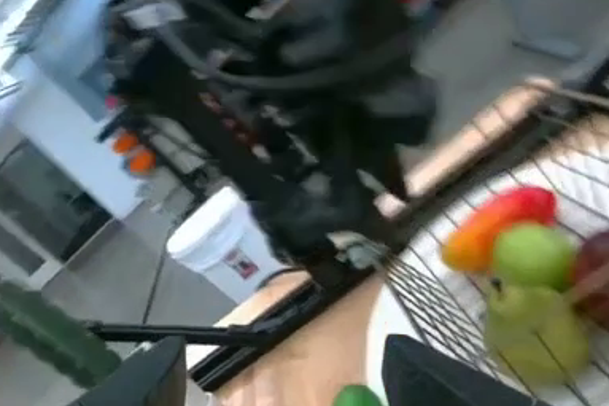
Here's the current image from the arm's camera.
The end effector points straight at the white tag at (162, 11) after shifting 7.0cm left and 10.5cm up.
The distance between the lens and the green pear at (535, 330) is 37.4cm.
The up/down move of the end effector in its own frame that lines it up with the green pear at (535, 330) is 11.9cm down.
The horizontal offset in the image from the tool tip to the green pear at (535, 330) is 21.0cm right.
